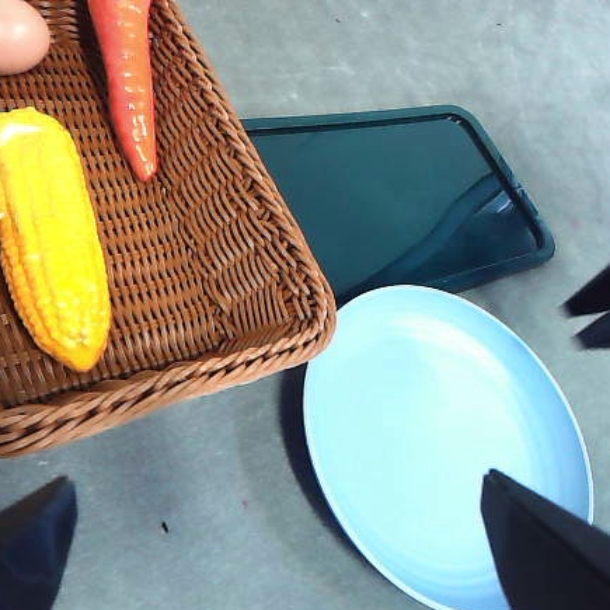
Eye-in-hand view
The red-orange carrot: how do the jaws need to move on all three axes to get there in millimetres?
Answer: left: 94; up: 94; forward: 299
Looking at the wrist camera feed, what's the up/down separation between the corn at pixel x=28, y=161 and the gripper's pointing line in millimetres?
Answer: up: 43
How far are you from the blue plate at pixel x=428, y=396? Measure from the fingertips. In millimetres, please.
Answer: 305
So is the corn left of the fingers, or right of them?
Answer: left
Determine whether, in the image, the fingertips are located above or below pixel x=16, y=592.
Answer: above
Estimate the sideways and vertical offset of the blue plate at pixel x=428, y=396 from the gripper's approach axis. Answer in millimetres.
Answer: right: 94; down: 109
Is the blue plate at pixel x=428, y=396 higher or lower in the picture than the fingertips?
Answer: higher
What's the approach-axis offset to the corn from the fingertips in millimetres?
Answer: 210
